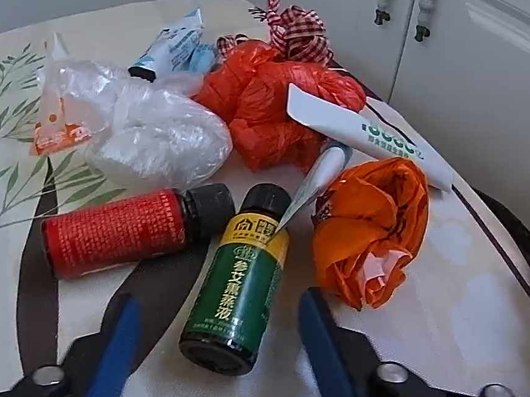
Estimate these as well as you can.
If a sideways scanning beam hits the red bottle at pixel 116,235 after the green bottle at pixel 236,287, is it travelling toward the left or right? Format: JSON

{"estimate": "left"}

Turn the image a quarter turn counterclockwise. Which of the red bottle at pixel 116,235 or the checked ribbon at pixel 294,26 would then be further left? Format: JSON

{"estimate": "the checked ribbon"}

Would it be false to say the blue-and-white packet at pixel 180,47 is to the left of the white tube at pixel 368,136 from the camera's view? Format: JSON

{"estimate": "no"}

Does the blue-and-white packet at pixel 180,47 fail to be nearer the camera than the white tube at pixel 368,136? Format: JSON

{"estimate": "yes"}

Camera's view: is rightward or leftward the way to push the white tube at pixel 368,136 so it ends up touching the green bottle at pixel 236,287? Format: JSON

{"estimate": "leftward"}

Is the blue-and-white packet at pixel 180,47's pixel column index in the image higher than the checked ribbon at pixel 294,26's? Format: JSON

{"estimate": "no"}

